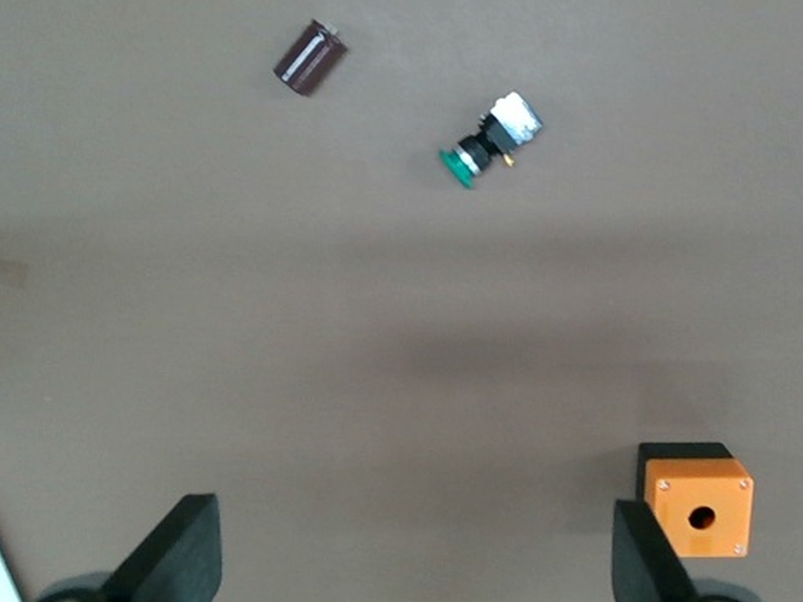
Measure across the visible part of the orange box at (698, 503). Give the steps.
True size ≈ 7.8 cm
Edge pixels: (698, 459), (698, 556)
Apparent size = 556 - 459 = 97 px
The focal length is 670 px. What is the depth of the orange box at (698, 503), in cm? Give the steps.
Distance = focal length * true size / apparent size = 670 * 7.8 / 97 = 53.9 cm
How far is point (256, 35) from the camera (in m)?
0.524
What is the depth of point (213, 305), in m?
0.570
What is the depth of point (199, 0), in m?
0.519
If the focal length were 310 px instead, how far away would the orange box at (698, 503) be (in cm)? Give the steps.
Distance = focal length * true size / apparent size = 310 * 7.8 / 97 = 24.9 cm
